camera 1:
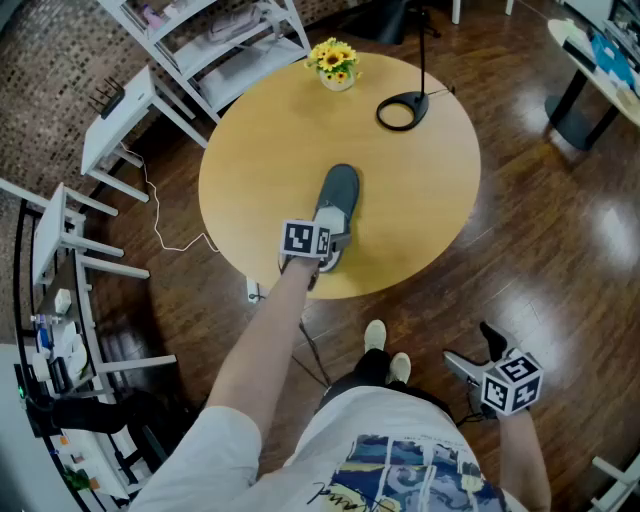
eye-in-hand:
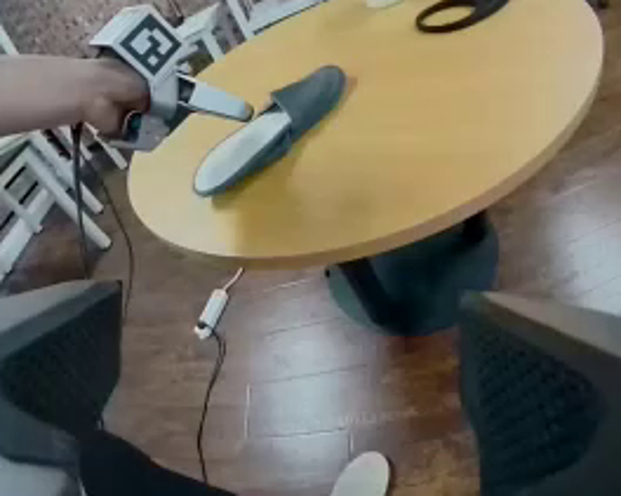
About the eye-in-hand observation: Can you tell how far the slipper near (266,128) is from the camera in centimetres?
53.3
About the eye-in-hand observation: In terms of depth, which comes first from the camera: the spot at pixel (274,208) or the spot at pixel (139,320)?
spot at pixel (274,208)
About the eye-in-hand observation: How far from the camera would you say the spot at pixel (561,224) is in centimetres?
108.4
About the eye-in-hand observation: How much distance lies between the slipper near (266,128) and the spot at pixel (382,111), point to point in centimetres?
18.6
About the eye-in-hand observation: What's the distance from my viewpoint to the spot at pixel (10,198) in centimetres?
238.6
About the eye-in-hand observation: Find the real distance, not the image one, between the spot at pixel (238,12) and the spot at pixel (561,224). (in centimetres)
200.3
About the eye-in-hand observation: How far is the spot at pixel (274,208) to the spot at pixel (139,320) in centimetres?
141.9
